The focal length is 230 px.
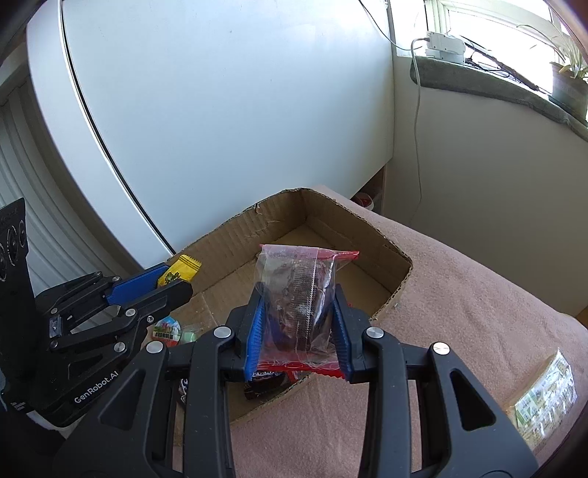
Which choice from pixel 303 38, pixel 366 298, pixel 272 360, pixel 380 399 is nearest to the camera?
pixel 380 399

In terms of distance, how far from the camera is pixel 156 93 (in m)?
0.156

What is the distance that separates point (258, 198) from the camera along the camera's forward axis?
1.042 ft

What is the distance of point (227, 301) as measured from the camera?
9.35 inches

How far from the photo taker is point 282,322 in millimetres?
94

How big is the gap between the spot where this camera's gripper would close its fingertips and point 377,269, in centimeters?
11.8

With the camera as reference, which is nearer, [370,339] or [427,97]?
[370,339]

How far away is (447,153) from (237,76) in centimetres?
52.4

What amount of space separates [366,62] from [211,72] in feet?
1.118

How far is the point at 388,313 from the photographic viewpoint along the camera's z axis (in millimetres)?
199

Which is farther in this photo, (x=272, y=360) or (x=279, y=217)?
(x=279, y=217)

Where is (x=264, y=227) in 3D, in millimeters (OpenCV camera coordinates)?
(-36, -6, 268)

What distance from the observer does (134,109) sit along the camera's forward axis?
0.147m

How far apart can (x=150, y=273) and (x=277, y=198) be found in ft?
0.534

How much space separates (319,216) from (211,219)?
0.443 ft

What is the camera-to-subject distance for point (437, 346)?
6.2 centimetres

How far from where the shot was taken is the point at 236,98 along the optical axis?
22.2 cm

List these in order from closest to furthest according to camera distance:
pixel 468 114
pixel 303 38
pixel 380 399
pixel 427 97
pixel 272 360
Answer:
pixel 380 399, pixel 272 360, pixel 303 38, pixel 468 114, pixel 427 97

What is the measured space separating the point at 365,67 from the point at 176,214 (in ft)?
1.447

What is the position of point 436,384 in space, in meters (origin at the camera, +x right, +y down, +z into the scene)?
(0.044, 0.047, 0.048)

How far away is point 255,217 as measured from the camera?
25.6 cm

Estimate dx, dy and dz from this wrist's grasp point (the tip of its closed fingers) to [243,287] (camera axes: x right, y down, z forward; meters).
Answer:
(-0.060, 0.026, 0.118)

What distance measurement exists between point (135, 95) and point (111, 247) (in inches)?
10.17

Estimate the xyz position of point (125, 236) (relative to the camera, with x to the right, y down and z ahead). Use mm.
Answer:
(-175, 4, 185)

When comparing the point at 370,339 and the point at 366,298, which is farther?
the point at 366,298

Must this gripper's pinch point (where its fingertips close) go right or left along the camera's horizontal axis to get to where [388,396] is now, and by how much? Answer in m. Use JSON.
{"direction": "right", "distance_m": 0.024}

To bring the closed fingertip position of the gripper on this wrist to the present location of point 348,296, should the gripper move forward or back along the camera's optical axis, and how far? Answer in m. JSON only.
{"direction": "forward", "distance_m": 0.089}
